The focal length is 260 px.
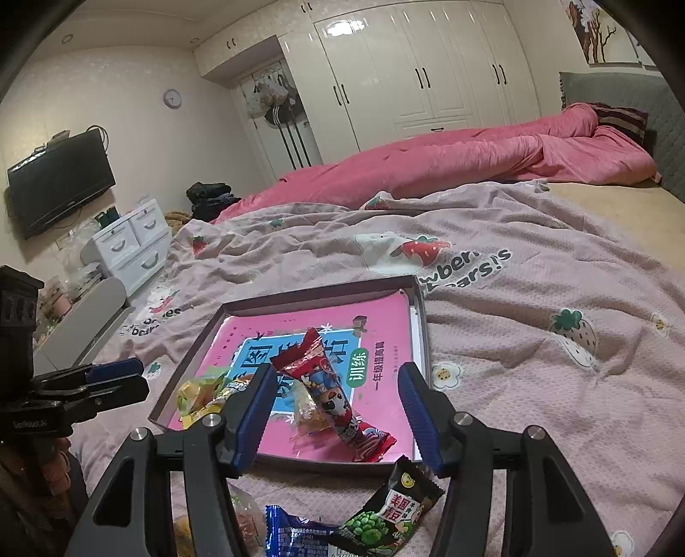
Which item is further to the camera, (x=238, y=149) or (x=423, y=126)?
(x=238, y=149)

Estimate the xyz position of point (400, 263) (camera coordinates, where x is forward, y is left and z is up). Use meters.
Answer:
(0.384, -0.092, 0.054)

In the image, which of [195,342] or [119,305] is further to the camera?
[119,305]

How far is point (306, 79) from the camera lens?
6.179 ft

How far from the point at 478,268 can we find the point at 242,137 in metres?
3.423

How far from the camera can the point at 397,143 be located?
1155 mm

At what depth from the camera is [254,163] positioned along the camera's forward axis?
2.958 m

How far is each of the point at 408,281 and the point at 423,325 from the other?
8.3cm

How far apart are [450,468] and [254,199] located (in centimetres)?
108.0

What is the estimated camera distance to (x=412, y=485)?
0.436ft

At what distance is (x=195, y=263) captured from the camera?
675 millimetres

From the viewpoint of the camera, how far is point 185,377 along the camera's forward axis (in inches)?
11.90

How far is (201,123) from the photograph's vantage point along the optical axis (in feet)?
6.634

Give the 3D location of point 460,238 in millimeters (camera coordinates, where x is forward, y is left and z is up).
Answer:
(383, -194, 98)

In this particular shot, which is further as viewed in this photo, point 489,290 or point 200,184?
point 200,184

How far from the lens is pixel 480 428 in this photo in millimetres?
70

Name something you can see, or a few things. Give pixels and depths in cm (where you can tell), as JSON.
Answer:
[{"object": "wardrobe doors", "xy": [385, 73]}, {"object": "red snack wrapper", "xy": [338, 402], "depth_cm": 16.7}, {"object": "black pea packet", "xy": [389, 510], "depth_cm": 11.9}]

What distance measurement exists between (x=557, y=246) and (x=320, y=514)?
0.427 metres
